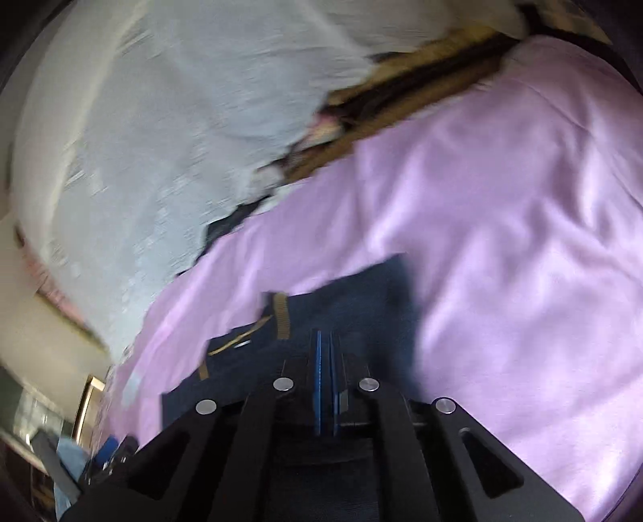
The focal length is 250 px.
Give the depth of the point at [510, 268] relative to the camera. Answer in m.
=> About 0.124 meters.
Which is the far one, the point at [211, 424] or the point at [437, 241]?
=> The point at [437, 241].
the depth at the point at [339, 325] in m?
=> About 0.182 meters.
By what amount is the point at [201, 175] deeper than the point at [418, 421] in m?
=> About 0.441 meters.
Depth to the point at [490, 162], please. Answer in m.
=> About 0.166 meters.
